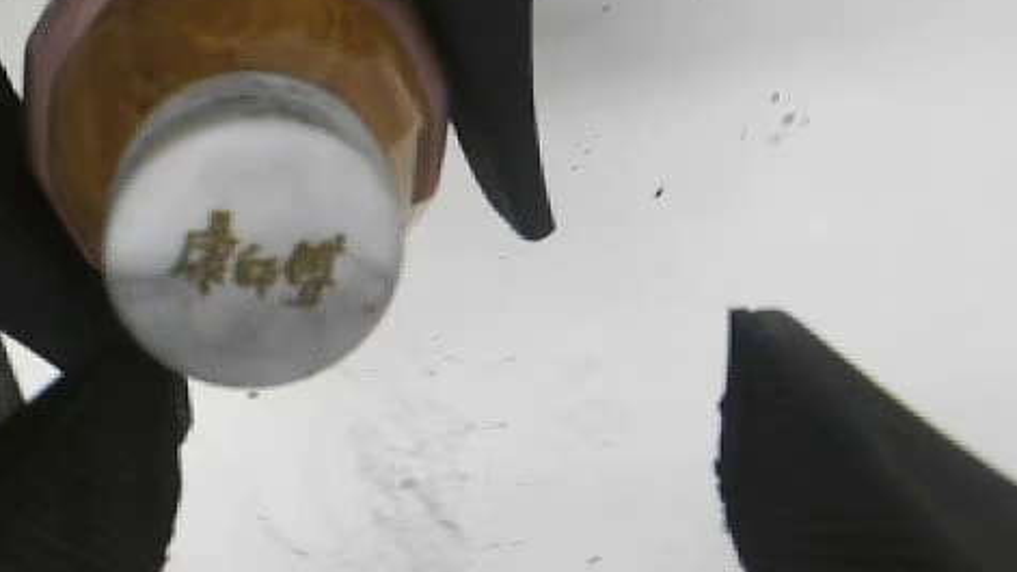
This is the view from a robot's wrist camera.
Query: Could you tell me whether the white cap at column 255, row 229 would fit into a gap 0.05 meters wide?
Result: yes
